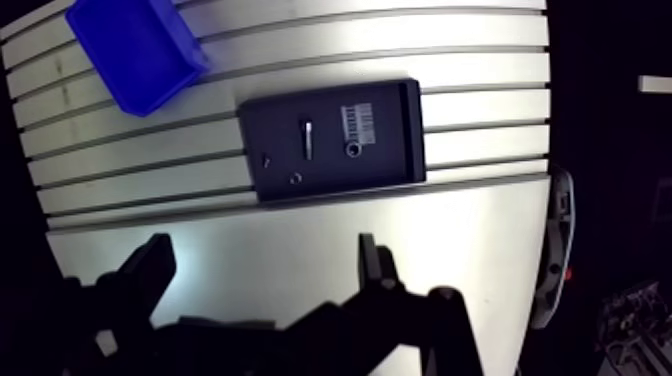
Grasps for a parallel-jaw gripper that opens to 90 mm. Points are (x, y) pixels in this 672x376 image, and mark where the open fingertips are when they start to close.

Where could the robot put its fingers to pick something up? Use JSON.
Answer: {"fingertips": [[240, 147], [265, 148]]}

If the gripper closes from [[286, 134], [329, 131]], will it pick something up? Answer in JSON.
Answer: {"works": true}

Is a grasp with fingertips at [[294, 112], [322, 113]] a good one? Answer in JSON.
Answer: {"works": false, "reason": "slips"}

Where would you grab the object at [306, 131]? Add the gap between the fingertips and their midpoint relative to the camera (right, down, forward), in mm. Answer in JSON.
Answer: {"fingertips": [[294, 139], [321, 139]], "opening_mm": 34, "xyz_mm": [-29, -72, 463]}

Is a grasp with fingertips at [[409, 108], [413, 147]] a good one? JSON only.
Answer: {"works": false, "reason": "too_narrow"}

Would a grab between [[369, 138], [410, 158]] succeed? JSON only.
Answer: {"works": false, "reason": "finger_hits_object"}

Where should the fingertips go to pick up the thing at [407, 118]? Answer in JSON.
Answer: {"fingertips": [[394, 148], [432, 170]]}

